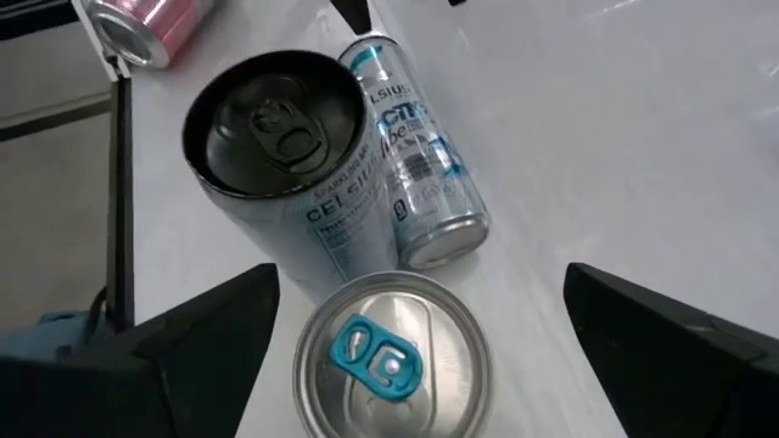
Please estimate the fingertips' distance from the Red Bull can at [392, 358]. 21 millimetres
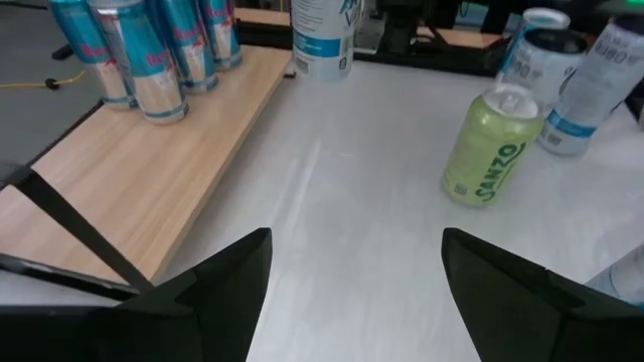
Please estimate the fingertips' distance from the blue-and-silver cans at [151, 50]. 323 millimetres
